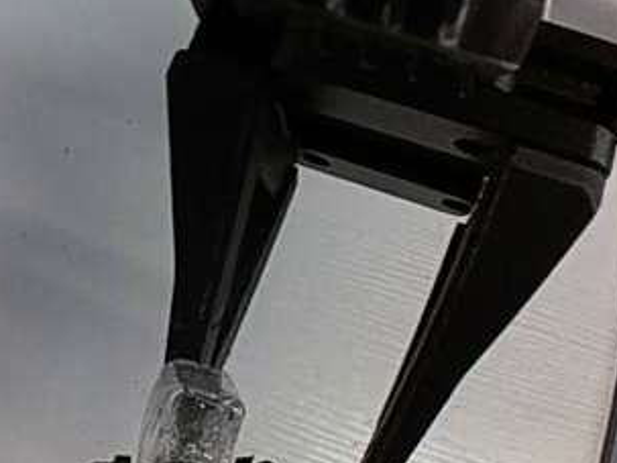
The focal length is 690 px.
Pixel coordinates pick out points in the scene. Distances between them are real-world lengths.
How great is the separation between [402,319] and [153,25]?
242 mm

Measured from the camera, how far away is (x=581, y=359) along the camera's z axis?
41.6 centimetres

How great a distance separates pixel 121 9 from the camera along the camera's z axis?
426 millimetres

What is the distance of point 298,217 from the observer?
405 mm

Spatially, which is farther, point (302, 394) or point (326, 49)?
point (302, 394)

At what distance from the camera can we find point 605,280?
440mm

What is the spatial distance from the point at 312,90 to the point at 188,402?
67mm

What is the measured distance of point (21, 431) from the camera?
32.8 cm

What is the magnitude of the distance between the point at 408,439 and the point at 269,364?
242mm

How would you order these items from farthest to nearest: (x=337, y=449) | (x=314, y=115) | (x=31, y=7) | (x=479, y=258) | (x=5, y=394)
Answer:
(x=31, y=7) > (x=337, y=449) > (x=5, y=394) > (x=314, y=115) > (x=479, y=258)

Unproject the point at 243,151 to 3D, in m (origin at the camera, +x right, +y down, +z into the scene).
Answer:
(-0.013, -0.016, 0.141)

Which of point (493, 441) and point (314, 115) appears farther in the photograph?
point (493, 441)

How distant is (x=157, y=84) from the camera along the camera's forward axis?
1.357 ft

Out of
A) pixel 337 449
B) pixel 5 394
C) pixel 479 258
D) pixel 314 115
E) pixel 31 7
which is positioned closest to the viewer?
pixel 479 258

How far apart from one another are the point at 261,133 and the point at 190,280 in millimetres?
34

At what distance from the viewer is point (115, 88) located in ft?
1.332

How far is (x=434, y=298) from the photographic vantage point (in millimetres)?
139

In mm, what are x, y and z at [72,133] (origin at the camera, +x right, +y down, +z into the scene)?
(-139, -57, 390)

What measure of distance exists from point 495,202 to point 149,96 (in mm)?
320

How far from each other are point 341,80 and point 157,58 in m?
0.313

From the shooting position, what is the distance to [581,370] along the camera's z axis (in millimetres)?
414

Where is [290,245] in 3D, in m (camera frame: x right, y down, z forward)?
(-0.010, 0.008, 0.397)
